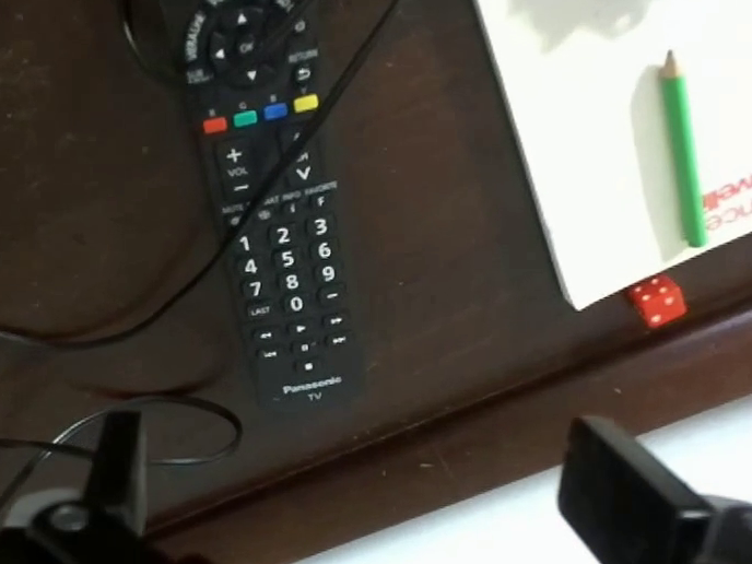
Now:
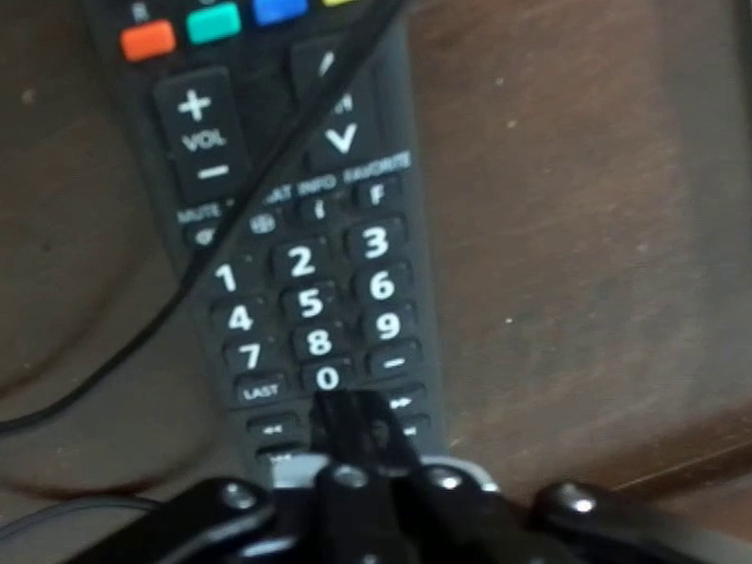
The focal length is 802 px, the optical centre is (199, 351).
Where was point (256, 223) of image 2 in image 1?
[261, 214]
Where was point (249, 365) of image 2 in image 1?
[254, 294]
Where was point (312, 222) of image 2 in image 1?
[288, 215]
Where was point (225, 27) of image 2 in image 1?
[250, 120]
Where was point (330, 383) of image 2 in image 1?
[298, 306]
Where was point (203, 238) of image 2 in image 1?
[234, 222]
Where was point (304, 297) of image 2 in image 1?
[284, 255]
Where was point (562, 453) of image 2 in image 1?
[442, 372]
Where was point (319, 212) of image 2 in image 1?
[292, 210]
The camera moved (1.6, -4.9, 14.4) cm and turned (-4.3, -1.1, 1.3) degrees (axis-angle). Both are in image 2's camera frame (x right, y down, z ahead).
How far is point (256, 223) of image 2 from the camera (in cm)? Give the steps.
In image 1: (261, 214)
Lens distortion: small
With the camera's turn undone = (261, 214) rotated by (4.3, 1.1, -1.3) degrees = (274, 149)
Parallax in y = 149 - 223 = -74 px
Pixels from centre = 149 - 351 = -202 px
Depth = (focal length * move down - pixels from centre * move ahead) / parallax = (802 * (-4.9) - (-202) * 14.4) / (-74) = (-3929.8 - (-2908.8)) / (-74) = -1021 / (-74) = 13.8 cm
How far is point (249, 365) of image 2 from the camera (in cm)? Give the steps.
In image 1: (254, 294)
Lens distortion: small
With the camera's turn undone = (254, 294) rotated by (4.3, 1.1, -1.3) degrees = (268, 232)
Parallax in y = 232 - 365 = -133 px
Pixels from centre = 232 - 351 = -119 px
Depth = (focal length * move down - pixels from centre * move ahead) / parallax = (802 * (-4.9) - (-119) * 14.4) / (-133) = (-3929.8 - (-1713.6)) / (-133) = -2216.2 / (-133) = 16.7 cm
